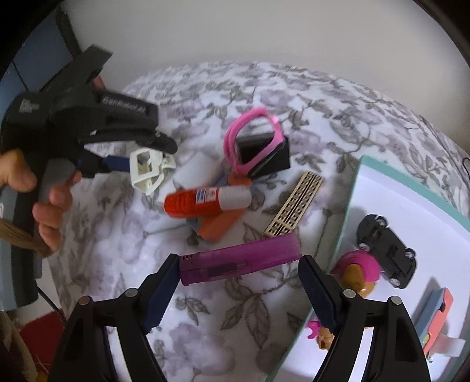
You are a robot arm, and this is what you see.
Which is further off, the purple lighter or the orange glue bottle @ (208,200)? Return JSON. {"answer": "orange glue bottle"}
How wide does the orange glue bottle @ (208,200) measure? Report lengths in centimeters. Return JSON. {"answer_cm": 2.4}
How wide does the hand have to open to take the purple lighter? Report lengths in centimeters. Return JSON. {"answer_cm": 1.9}
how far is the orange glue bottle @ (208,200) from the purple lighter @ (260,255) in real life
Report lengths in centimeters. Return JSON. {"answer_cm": 6.1}
